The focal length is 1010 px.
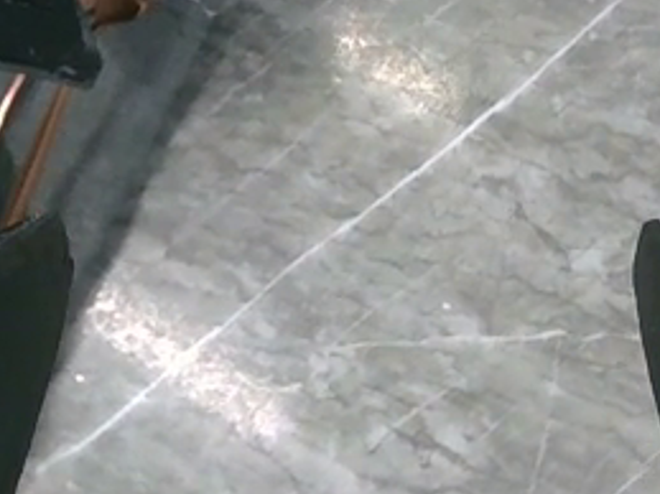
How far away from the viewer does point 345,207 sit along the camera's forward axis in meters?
0.409

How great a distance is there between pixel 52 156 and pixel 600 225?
0.734ft

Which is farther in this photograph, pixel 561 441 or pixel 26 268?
pixel 561 441

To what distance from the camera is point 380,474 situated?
0.404 metres

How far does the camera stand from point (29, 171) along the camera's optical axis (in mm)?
420

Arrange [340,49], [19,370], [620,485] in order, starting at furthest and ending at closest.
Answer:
1. [340,49]
2. [620,485]
3. [19,370]

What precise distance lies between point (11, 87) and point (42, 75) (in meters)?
0.069

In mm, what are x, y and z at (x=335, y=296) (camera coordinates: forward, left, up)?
(409, -2, -19)

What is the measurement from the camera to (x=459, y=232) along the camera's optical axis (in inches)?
15.65

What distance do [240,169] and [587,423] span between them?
0.560 feet

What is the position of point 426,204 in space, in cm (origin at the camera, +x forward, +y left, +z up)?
(40.1, -3.9, 1.7)

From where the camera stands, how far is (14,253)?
0.440ft

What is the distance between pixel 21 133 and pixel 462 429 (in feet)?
0.708

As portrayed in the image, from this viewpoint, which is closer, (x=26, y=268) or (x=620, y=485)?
(x=26, y=268)

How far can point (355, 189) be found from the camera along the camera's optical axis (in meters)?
0.408

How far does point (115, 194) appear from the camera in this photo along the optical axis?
1.383 feet

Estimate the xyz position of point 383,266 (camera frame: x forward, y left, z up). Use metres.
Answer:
(0.405, -0.022, -0.007)

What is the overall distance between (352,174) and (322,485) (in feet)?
0.404

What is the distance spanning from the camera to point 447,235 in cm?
39.9

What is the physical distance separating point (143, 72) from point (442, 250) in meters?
0.145

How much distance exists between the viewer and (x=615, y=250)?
38.3 centimetres

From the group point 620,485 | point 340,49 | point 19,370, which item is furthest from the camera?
point 340,49

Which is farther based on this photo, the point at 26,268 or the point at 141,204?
the point at 141,204
